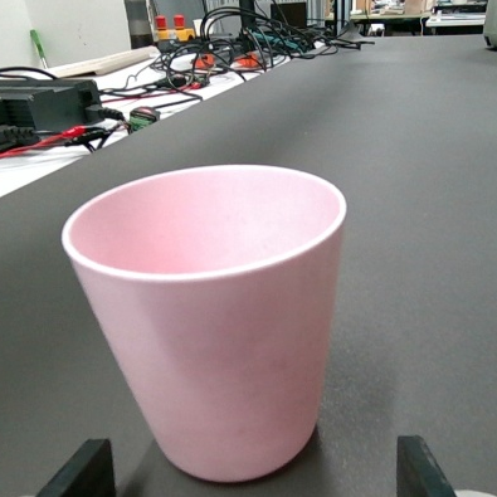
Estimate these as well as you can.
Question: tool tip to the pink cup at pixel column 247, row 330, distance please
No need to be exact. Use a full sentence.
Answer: The Euclidean distance from the gripper fingertips to the pink cup at pixel column 247, row 330 is 3in.

